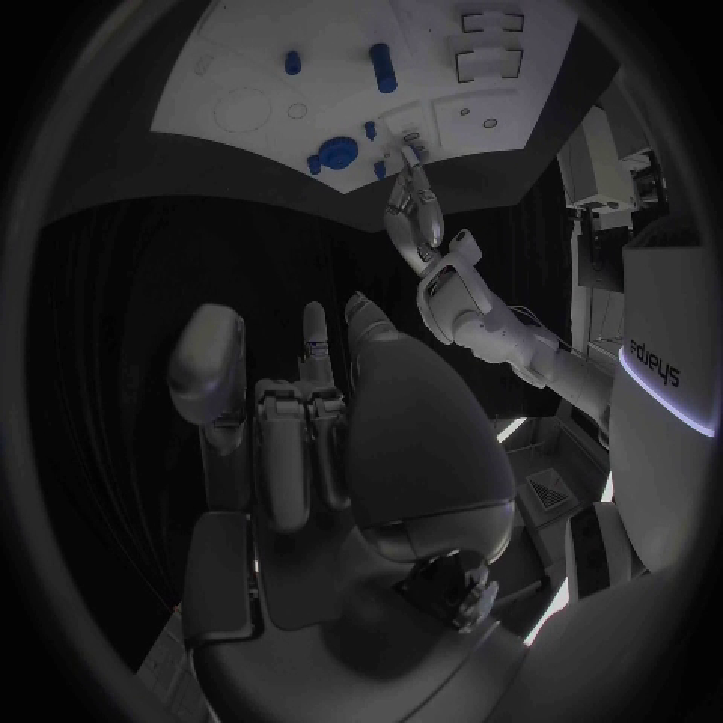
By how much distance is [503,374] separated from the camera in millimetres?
1140

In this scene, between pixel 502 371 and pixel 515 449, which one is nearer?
pixel 502 371

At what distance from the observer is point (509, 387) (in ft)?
3.770

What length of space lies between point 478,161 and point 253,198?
1.510 feet

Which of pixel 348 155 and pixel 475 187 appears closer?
pixel 348 155

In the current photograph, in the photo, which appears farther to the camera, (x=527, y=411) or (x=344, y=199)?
(x=527, y=411)

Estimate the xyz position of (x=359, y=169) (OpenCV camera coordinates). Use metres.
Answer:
(0.004, -0.291, 0.320)

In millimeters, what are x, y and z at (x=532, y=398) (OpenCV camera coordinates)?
(1264, 221, 1126)

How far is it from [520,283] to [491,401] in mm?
662

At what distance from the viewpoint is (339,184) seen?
1.200ft

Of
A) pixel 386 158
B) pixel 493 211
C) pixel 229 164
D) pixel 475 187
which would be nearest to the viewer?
pixel 229 164

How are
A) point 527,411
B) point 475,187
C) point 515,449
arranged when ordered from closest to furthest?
point 475,187 < point 527,411 < point 515,449

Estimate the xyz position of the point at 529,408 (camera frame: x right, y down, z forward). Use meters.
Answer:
(1.259, 0.286, 1.146)

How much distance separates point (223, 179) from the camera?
23.4cm

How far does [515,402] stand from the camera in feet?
3.806

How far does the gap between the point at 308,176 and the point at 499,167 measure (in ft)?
1.341

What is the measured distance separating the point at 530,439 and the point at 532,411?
1.697m

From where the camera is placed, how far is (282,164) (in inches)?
10.09

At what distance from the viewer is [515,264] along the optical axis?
1.009 m

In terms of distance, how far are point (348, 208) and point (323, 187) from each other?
16.7 cm

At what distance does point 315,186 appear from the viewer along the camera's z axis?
0.355 metres

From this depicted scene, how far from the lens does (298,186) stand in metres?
0.338

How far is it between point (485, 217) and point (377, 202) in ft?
3.124
